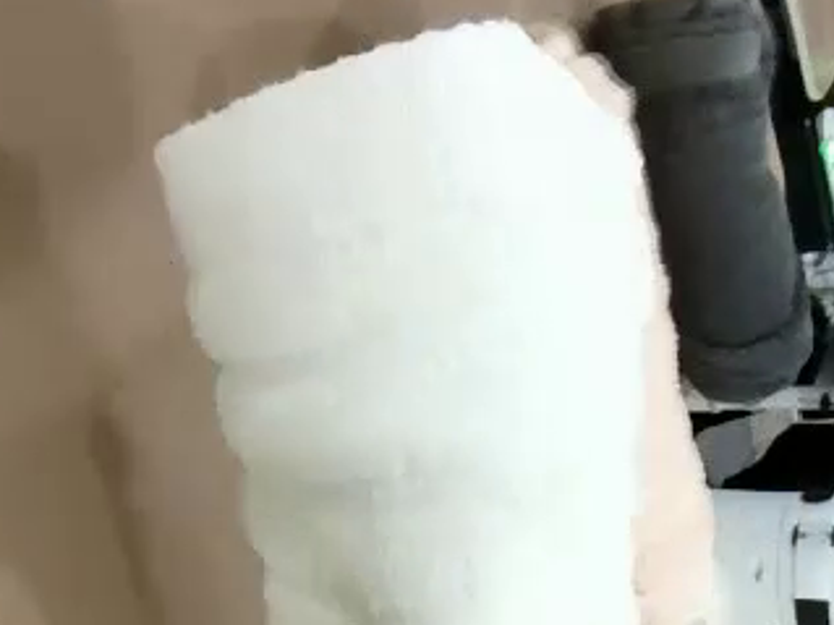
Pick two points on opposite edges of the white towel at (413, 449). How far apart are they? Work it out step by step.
Real span ≈ 5.9 cm
Opposite edges: (247, 481), (640, 407)
Span in the image = √((640 − 247)² + (481 − 407)²) = 400 px
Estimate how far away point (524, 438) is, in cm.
12.2
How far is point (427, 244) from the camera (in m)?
0.11
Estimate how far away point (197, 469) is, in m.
0.23
